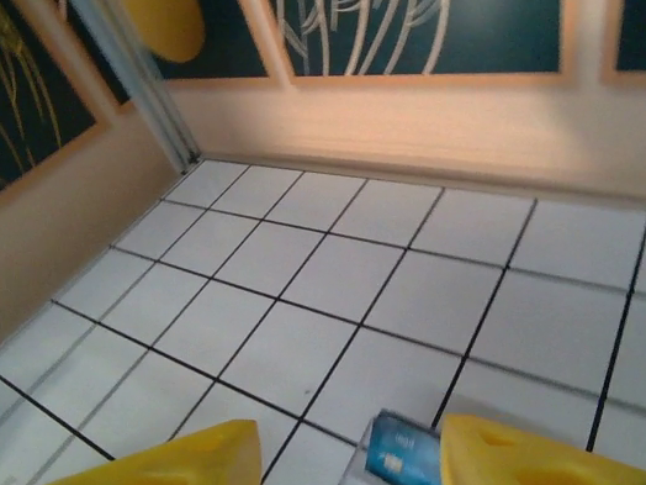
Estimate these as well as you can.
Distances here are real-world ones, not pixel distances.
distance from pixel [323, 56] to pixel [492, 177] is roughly 0.233 m
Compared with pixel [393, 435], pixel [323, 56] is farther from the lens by 0.279 m.
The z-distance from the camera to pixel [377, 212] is 0.546 m.
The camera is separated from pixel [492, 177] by 0.524 m.
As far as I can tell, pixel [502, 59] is 0.450 m from the camera.
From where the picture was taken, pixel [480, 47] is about 0.454 m away.
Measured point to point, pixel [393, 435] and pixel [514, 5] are 0.362 m apart.
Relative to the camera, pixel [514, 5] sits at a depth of 0.414 m.
